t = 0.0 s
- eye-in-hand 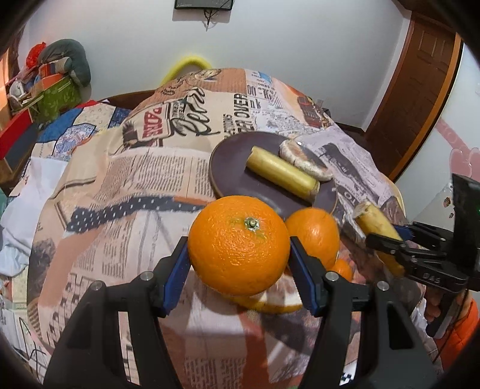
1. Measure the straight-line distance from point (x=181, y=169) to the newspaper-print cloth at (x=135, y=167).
69mm.
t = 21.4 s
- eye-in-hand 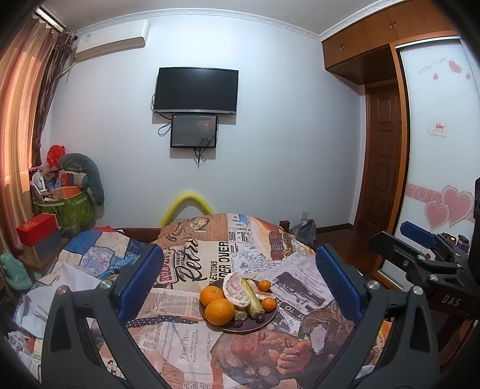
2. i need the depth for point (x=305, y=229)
1715mm.
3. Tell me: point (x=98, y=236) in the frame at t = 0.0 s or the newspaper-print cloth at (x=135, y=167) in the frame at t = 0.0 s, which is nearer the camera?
Point (x=98, y=236) in the frame at t = 0.0 s.
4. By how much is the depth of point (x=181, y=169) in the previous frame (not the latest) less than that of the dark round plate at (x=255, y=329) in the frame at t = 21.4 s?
77mm.
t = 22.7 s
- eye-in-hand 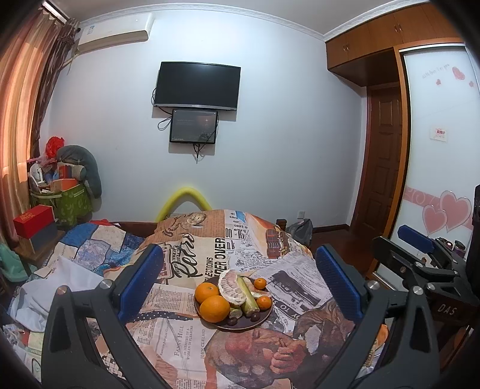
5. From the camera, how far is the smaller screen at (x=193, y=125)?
1444mm.
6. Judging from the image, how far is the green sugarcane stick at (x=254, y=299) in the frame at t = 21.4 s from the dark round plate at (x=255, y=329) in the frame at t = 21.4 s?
77mm.
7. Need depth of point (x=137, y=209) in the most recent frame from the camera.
1557mm.
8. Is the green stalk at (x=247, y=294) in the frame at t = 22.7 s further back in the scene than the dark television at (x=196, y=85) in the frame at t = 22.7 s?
No.
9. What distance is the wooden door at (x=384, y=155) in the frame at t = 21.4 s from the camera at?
1662mm.
